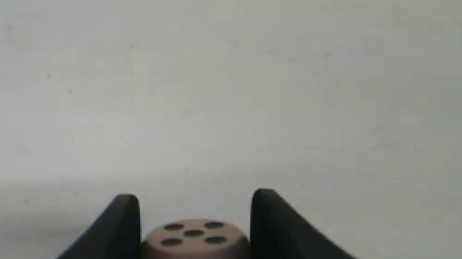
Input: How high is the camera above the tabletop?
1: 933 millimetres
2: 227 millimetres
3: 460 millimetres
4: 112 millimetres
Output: 2
